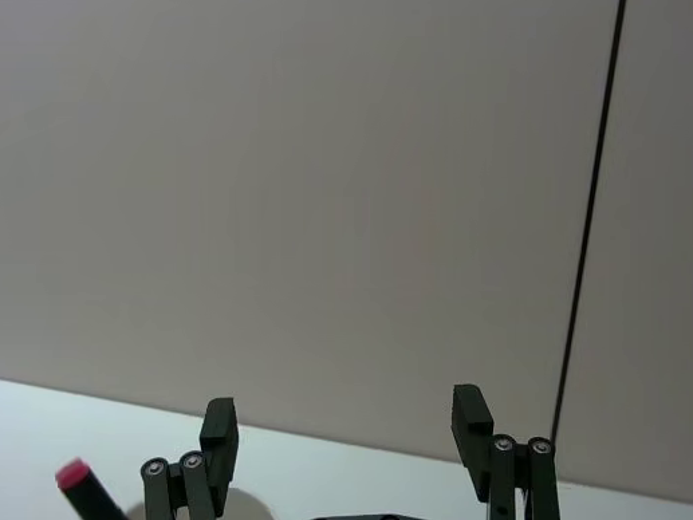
Operator: Estimate the camera's range to pixel x=284, y=408.
Robot: 47.5 cm
Operator: Estimate the camera's range to pixel x=224, y=339.
Robot: 46.7 cm
Operator: Estimate the camera's range to pixel x=416, y=73.
Robot: 34.7 cm
Operator: Estimate the camera's range to pixel x=678, y=350.
Robot: 36.5 cm
Operator: Estimate the camera's range to pixel x=6, y=283.
Robot: 50.0 cm
Operator: Estimate the camera's range to pixel x=28, y=323.
Robot: 51.5 cm
Operator: Please tell me the depth of pixel x=180, y=196 as seen from the camera.
Robot: 42.6 cm
